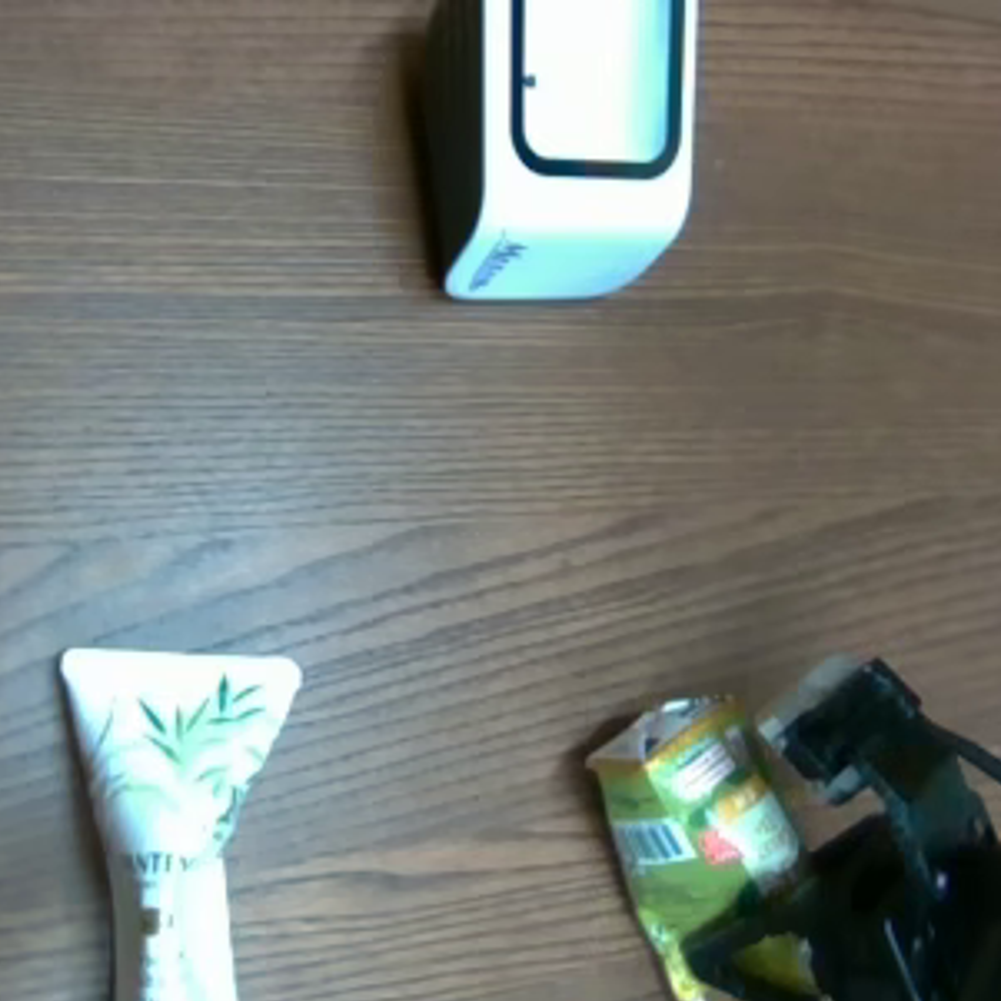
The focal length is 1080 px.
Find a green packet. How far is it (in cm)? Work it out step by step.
Pixel: (700, 829)
Endpoints: (637, 908), (798, 855)
Size in the image = sqrt((798 - 637)^2 + (908 - 855)^2) = 169 px
True size ≈ 6.3 cm
Distance from the camera = focal length * true size / size in the image = 1080 * 6.3 / 169 = 40.3 cm
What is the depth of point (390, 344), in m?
0.422
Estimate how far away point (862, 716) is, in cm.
35.2
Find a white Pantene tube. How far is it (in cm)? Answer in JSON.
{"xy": [177, 713], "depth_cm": 36.8}
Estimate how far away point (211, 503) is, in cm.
38.9
